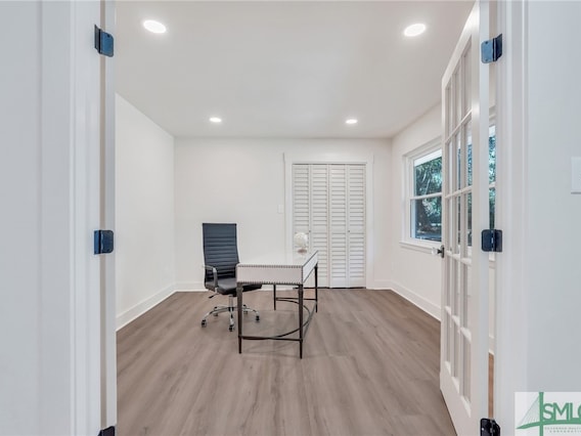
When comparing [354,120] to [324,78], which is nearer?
[324,78]

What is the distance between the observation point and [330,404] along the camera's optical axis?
5.64ft

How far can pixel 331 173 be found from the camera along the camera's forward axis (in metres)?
4.57

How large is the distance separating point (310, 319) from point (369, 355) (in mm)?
935

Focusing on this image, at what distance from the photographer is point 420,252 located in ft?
12.0

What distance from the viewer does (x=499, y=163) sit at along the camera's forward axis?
100 cm

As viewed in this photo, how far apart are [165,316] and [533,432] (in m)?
3.34

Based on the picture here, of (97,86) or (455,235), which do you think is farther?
(455,235)

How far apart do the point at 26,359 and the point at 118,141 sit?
256 centimetres

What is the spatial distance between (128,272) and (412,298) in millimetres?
3612

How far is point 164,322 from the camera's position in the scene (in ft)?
10.3

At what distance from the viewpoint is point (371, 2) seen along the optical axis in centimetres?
166

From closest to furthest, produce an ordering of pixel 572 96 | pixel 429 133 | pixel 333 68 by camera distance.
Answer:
pixel 572 96 → pixel 333 68 → pixel 429 133

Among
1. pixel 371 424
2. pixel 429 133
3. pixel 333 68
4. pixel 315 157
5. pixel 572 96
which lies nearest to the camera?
pixel 572 96

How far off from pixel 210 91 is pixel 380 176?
2.90 m

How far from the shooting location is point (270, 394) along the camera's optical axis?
5.96 ft

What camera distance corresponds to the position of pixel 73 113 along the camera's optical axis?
90 cm

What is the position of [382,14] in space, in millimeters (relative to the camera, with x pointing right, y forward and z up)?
(576, 1754, 1274)

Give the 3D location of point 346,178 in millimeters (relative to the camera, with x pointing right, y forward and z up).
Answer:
(914, 4567, 644)

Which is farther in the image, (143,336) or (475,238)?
(143,336)

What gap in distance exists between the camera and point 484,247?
41.2 inches

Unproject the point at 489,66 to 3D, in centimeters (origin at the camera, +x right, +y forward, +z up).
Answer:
(78, 109, 59)

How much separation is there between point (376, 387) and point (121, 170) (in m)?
3.12
